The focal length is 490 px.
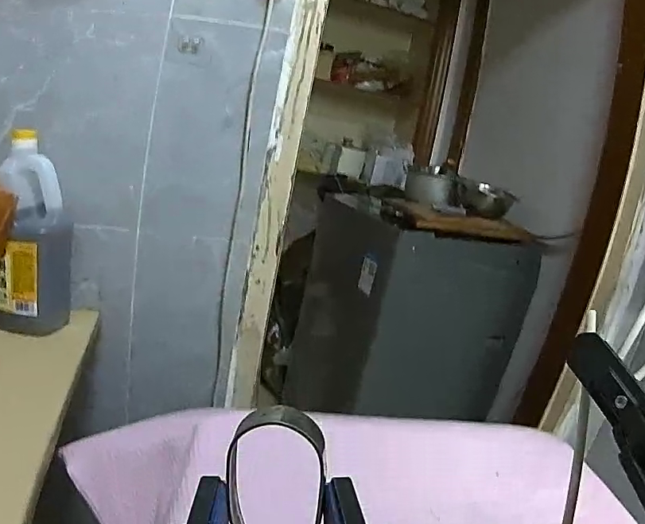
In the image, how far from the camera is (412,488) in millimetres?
411

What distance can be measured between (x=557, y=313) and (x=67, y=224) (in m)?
0.97

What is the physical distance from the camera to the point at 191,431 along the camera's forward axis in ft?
1.23

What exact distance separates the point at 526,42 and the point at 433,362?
3.743 feet

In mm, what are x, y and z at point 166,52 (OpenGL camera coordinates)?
(-189, 279, -571)

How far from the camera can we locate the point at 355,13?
1.89 metres

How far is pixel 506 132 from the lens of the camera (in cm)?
157.0

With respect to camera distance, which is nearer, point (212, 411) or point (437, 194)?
point (212, 411)

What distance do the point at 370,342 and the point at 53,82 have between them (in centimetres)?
90.9

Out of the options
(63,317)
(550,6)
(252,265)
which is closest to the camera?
(63,317)

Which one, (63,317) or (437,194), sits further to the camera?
(437,194)

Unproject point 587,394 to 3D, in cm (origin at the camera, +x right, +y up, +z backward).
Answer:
(10.5, -4.6, -16.8)

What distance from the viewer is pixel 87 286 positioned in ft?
2.05

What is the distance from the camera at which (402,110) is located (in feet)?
6.73

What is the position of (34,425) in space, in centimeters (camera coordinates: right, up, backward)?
(-26.2, -13.8, -37.1)

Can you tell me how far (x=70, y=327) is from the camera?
22.35 inches

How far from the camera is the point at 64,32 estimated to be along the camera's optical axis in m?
0.52

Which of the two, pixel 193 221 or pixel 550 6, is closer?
pixel 193 221

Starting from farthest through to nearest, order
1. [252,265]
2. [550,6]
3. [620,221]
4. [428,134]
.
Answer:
[428,134]
[550,6]
[620,221]
[252,265]

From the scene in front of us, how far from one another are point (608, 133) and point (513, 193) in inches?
23.12

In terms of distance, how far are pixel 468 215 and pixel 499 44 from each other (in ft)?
2.65

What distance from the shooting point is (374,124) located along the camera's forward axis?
205.9 centimetres

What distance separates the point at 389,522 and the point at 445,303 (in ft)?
2.92
